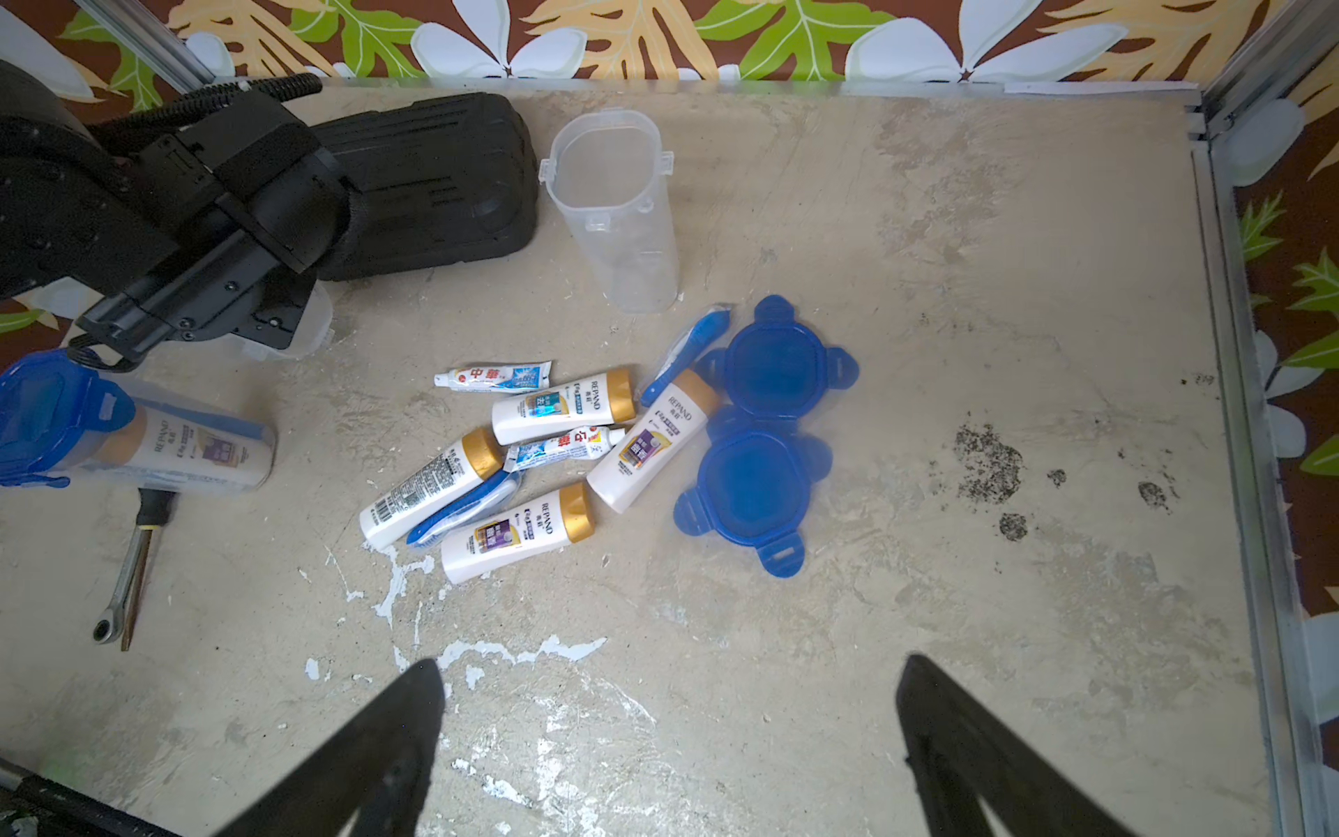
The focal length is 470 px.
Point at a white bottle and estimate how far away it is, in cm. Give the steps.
Pixel: (546, 524)
Edge pixels: (442, 559), (587, 508)
Size in the image = sqrt((587 - 442)**2 + (559 - 508)**2) = 154 px
True size ~ 11.9 cm
Distance = focal length * true size / size in the image = 470 * 11.9 / 154 = 36.3 cm
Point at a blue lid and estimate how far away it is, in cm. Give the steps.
Pixel: (774, 367)
Edge pixels: (738, 333), (817, 401)
Size in the image = sqrt((817 - 738)**2 + (401 - 333)**2) = 104 px
True size ~ 8.4 cm
Distance = focal length * true size / size in the image = 470 * 8.4 / 104 = 38.0 cm
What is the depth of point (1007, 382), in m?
0.37
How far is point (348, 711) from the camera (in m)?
0.37
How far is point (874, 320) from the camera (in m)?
0.40
